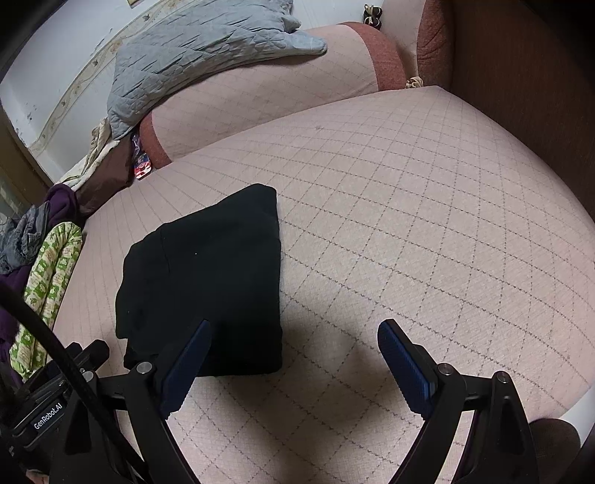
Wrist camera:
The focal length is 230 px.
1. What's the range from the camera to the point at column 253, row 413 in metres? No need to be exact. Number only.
0.15
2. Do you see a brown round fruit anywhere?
No
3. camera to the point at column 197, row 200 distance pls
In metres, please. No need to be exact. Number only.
0.35
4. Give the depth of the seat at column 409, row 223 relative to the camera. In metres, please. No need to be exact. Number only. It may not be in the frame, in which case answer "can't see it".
0.20
